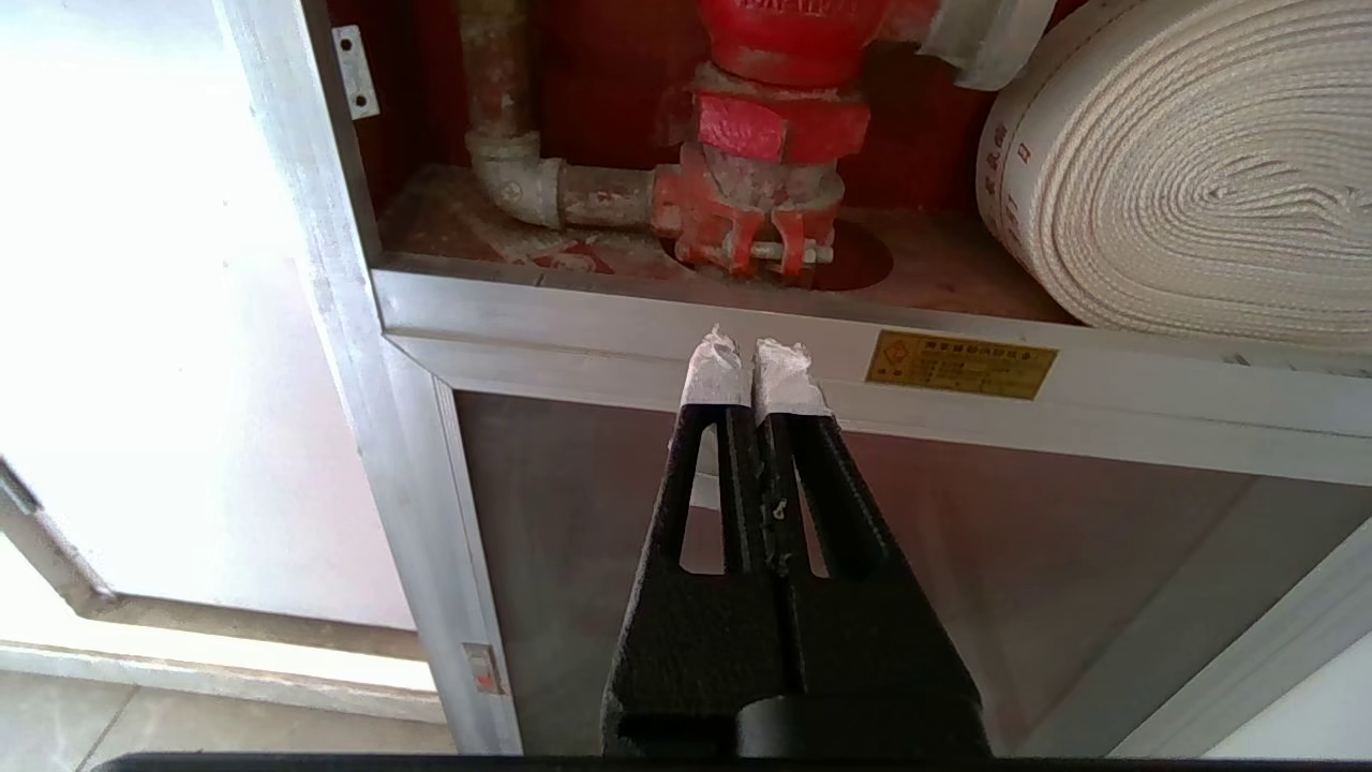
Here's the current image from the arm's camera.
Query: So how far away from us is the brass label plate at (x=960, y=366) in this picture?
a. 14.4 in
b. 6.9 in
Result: a
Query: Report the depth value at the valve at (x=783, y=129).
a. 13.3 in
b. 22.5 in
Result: a
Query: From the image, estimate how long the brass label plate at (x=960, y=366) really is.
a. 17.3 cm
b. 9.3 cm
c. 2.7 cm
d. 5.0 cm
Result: b
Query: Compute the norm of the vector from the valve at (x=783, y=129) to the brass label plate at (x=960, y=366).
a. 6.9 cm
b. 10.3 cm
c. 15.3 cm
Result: c
